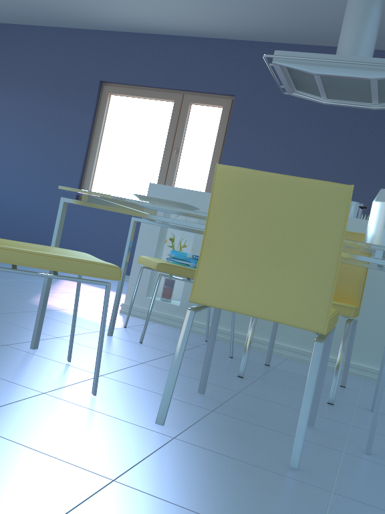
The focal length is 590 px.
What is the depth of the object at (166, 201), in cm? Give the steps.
Opposite edges: (137, 197), (199, 209)
Actual size ≈ 21.9 cm
Apparent size = √((199 − 137)² + (209 − 197)²) = 63 px
Distance = focal length × actual size ÷ apparent size = 590 × 21.9 ÷ 63 = 205.1 cm
